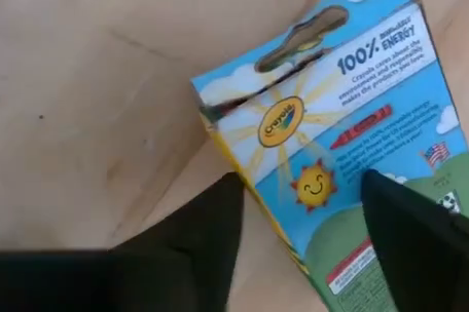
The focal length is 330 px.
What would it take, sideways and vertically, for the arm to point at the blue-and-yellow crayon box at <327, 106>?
Right: 0.4 cm, up: 3.1 cm
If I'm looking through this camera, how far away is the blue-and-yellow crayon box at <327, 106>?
8.8 cm
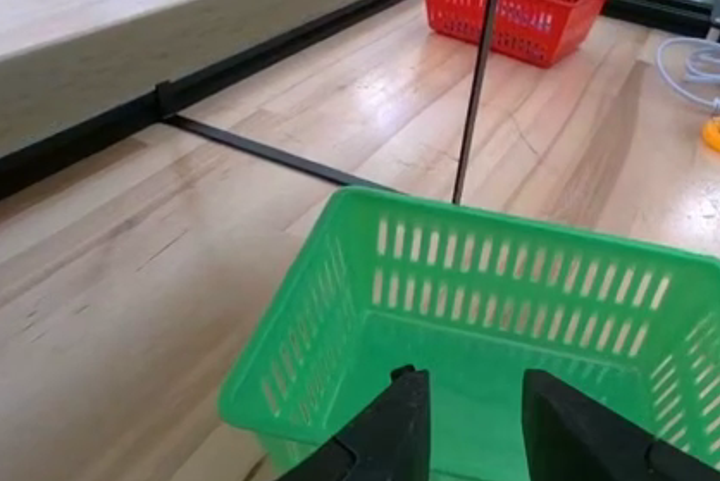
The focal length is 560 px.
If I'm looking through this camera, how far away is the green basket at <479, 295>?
23.7 cm
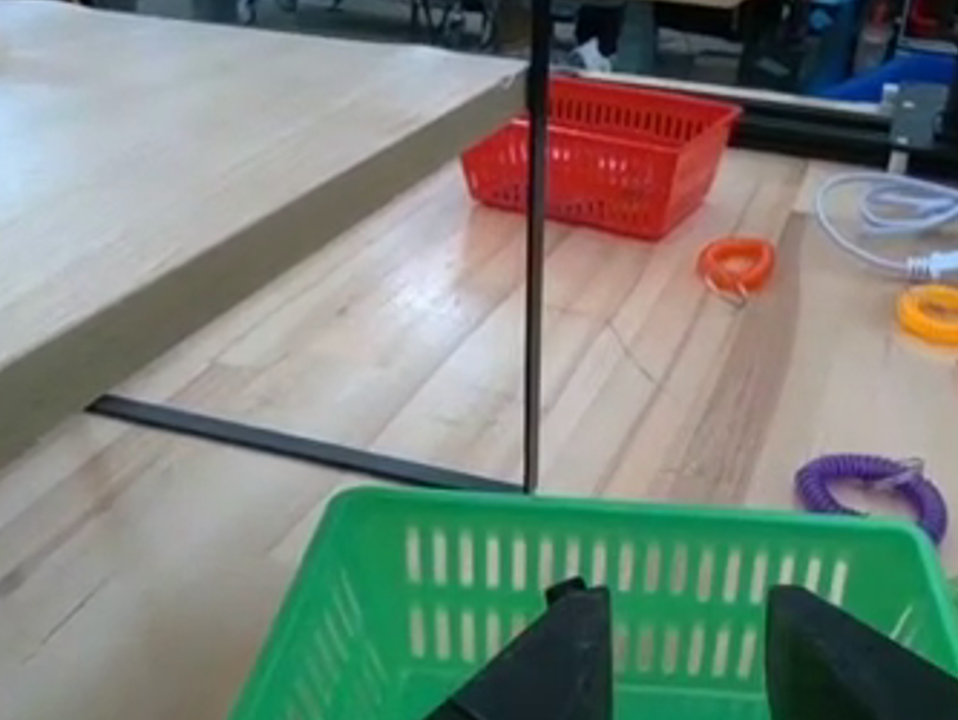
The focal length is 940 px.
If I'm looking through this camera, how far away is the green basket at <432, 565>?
25.0 cm
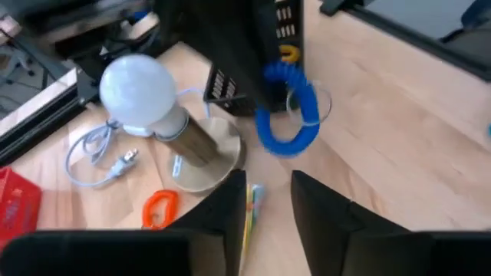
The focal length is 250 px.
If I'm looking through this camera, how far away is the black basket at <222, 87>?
30.9 cm
